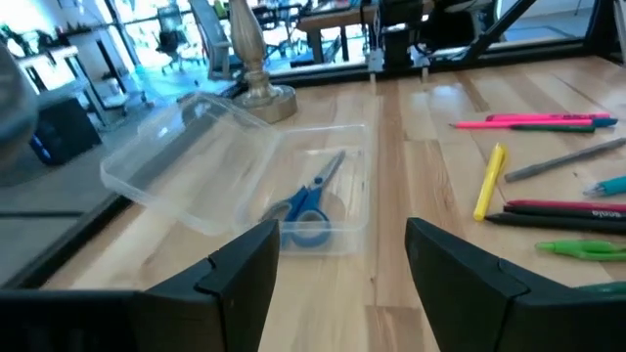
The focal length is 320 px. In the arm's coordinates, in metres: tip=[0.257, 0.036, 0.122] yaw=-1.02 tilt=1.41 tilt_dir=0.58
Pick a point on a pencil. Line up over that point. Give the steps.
Pencil: pixel (510, 219)
Where the gripper would land: below the picture
Error right in the picture ≈ 0.144 m
Error up in the picture ≈ 0.138 m
Picture right, in the arm's axes = (cos(yaw), sin(yaw)) = (cos(-1.02), sin(-1.02)) = (0.523, -0.852)
Picture up, in the arm's axes = (-sin(yaw), cos(yaw)) = (0.852, 0.523)
Move = error right × picture right + error up × picture up = 0.144 × (0.523, -0.852) + 0.138 × (0.852, 0.523) = (0.193, -0.051) m
Goal = tip + move = (0.257, 0.036) + (0.193, -0.051) = (0.450, -0.015) m
Distance to move = √(0.193² + (-0.051)²) = 0.200 m
Lined up before the move (within 0.02 m)? 0.200 ≥ 0.02, so no
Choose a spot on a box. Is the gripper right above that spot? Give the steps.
Box: pixel (209, 165)
Where the gripper would land: below the picture
Error right in the picture ≈ -0.193 m
Error up in the picture ≈ 0.338 m
Picture right, in the arm's axes = (cos(yaw), sin(yaw)) = (cos(-1.02), sin(-1.02)) = (0.523, -0.852)
Picture up, in the arm's axes = (-sin(yaw), cos(yaw)) = (0.852, 0.523)
Move = error right × picture right + error up × picture up = -0.193 × (0.523, -0.852) + 0.338 × (0.852, 0.523) = (0.187, 0.341) m
Goal = tip + move = (0.257, 0.036) + (0.187, 0.341) = (0.444, 0.377) m
Distance to move = √(0.187² + 0.341²) = 0.389 m
Lined up (within 0.02 m)? 0.389 ≥ 0.02, so no
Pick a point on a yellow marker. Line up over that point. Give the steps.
Yellow marker: pixel (499, 154)
Where the gripper would land: below the picture
Error right in the picture ≈ 0.180 m
Error up in the picture ≈ 0.237 m
Picture right, in the arm's axes = (cos(yaw), sin(yaw)) = (cos(-1.02), sin(-1.02)) = (0.523, -0.852)
Picture up, in the arm's axes = (-sin(yaw), cos(yaw)) = (0.852, 0.523)
Move = error right × picture right + error up × picture up = 0.180 × (0.523, -0.852) + 0.237 × (0.852, 0.523) = (0.296, -0.029) m
Goal = tip + move = (0.257, 0.036) + (0.296, -0.029) = (0.553, 0.007) m
Distance to move = √(0.296² + (-0.029)²) = 0.297 m
Lined up before the move (within 0.02 m)? 0.297 ≥ 0.02, so no
